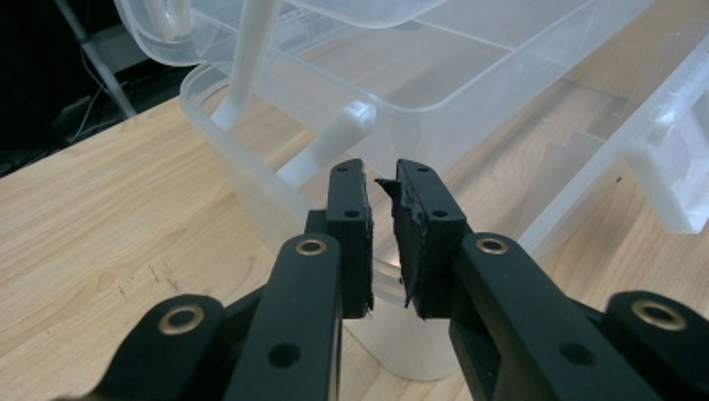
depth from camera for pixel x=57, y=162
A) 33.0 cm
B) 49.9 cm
A) 33.0 cm
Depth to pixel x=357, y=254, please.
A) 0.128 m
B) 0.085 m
B) 0.085 m
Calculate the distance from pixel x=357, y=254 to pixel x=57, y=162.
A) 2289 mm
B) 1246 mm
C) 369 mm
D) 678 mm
C) 369 mm
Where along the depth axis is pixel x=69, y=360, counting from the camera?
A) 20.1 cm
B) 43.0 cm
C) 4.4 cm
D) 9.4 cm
A) 20.1 cm
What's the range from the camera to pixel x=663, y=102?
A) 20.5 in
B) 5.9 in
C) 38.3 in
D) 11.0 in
B) 5.9 in
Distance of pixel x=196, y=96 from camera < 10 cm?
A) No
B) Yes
A) No
